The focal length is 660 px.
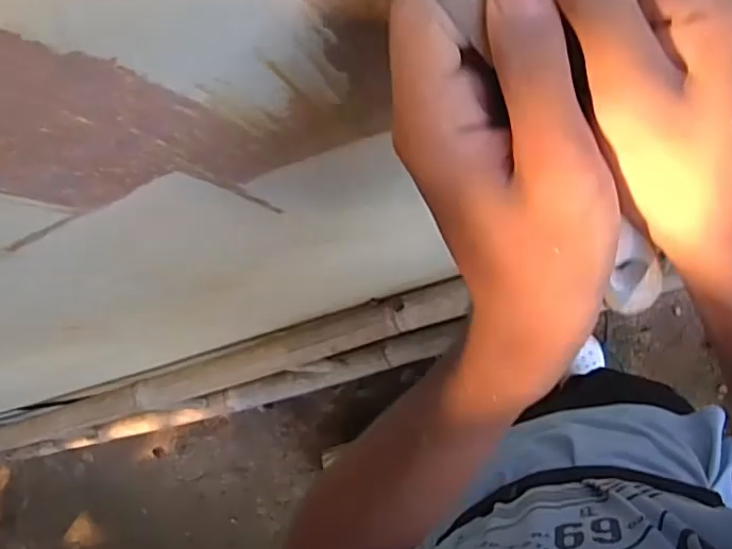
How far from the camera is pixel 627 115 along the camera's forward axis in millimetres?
176

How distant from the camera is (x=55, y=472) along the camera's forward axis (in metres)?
1.936

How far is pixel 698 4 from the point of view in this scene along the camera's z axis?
6.40 inches

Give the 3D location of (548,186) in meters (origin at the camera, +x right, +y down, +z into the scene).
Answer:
(0.052, -0.026, 0.183)

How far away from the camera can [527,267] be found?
193mm

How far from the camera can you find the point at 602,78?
175mm

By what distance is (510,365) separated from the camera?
0.223 m

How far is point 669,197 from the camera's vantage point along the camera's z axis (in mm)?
191

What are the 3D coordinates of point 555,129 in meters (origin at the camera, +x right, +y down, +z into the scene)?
(0.054, -0.042, 0.179)

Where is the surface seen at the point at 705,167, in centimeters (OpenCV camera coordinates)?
(10.4, -3.3, 18.0)

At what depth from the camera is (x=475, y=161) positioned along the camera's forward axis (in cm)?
18.9

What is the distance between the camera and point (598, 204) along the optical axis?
185 mm
